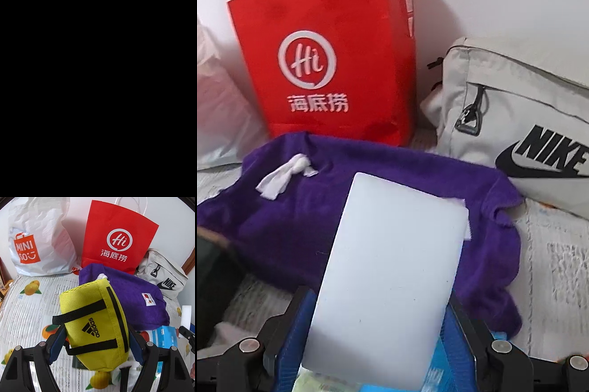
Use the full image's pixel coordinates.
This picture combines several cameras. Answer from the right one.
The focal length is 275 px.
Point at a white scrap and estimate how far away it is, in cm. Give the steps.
Pixel: (285, 178)
Opposite edges: (260, 195), (310, 161)
Size in the image = sqrt((310 - 260)**2 + (195 - 161)**2) = 60 px
True size ~ 8.4 cm
Depth = focal length * true size / size in the image = 275 * 8.4 / 60 = 38.5 cm
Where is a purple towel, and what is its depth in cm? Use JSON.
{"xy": [340, 161], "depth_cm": 38.8}
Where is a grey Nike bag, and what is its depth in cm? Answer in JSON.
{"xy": [548, 134], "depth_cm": 25.6}
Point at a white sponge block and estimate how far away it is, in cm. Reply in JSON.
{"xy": [392, 276], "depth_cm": 10.1}
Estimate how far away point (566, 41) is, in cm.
28.4
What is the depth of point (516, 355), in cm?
6.7
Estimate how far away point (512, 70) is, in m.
0.255
